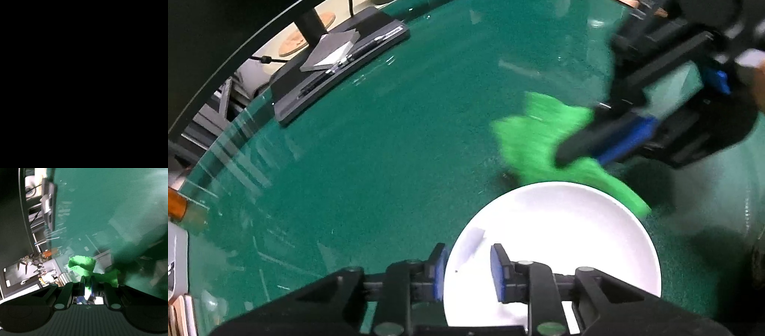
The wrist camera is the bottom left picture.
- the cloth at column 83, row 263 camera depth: 5.6 inches
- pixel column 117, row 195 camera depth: 4.7 inches
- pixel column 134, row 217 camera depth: 4.4 inches
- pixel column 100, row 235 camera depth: 7.4 inches
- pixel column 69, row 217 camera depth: 10.4 inches
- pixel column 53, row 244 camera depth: 21.5 inches
